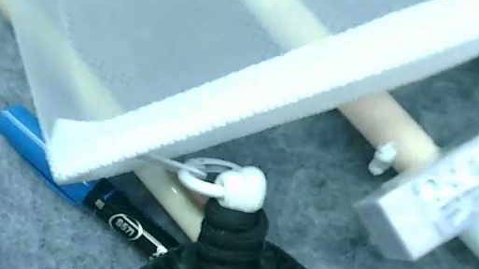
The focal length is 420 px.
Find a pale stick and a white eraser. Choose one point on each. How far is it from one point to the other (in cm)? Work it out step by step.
Pale stick: pixel (280, 12), depth ~ 12.3 cm
White eraser: pixel (453, 196), depth ~ 9.6 cm
Gap across the image ~ 6.4 cm
Depth gap = 12.3 - 9.6 = 2.7 cm
Total distance = sqrt(gap across the image**2 + depth gap**2) = sqrt(6.4**2 + 2.7**2) = 6.9 cm
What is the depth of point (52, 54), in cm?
13.9
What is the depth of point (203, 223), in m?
0.12
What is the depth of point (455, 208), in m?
0.10
